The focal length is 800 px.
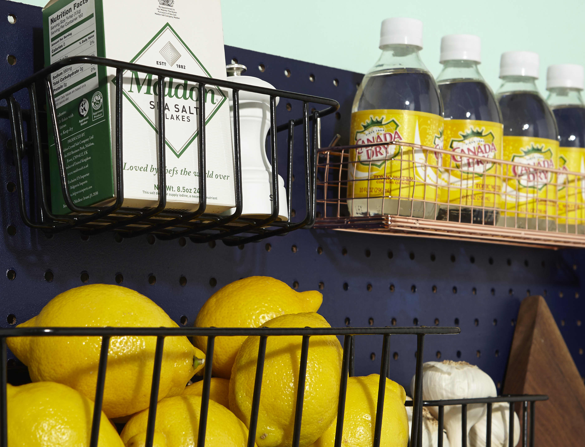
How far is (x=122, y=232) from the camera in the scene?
0.76m

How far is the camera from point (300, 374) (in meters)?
0.60

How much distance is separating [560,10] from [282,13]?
59cm

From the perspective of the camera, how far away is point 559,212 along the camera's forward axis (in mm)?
1038

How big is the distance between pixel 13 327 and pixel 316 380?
0.76 ft

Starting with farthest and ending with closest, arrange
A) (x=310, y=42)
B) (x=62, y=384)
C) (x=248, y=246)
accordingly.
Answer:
(x=310, y=42) → (x=248, y=246) → (x=62, y=384)

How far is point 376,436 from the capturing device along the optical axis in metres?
0.67

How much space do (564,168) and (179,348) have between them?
652 millimetres

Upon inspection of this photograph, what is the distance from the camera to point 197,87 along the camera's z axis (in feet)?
2.18

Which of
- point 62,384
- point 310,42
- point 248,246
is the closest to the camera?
point 62,384

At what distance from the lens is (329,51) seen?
1.03m

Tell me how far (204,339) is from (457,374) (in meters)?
0.33

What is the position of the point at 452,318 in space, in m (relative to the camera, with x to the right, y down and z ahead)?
(0.21, 0.12, 1.04)

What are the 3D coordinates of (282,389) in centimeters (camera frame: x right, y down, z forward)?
(-1, 13, 61)

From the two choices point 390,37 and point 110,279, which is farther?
point 390,37

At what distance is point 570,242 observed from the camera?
1014 millimetres

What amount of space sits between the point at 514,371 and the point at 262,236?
499 millimetres

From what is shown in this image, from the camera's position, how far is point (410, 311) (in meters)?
1.00

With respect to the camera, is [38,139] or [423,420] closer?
[38,139]

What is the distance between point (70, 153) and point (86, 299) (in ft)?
0.44

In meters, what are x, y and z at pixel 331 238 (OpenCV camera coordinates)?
(0.05, 0.02, 0.93)

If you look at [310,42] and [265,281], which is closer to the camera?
[265,281]

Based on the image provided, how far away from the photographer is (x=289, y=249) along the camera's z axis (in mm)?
893
